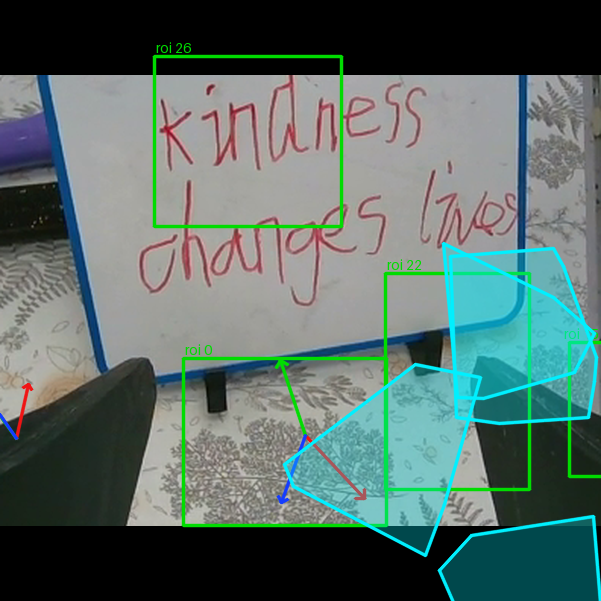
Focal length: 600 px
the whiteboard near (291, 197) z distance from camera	0.376 meters.
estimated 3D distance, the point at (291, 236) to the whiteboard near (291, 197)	0.025 meters.
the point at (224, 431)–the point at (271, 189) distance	0.165 meters.
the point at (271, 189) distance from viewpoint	0.373 meters.
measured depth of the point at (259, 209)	0.375 meters.
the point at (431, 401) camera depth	0.430 meters.
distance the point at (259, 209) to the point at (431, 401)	0.186 meters.
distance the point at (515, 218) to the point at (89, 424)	0.366 meters.
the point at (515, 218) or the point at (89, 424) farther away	The point at (515, 218).
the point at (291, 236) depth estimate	0.384 meters.
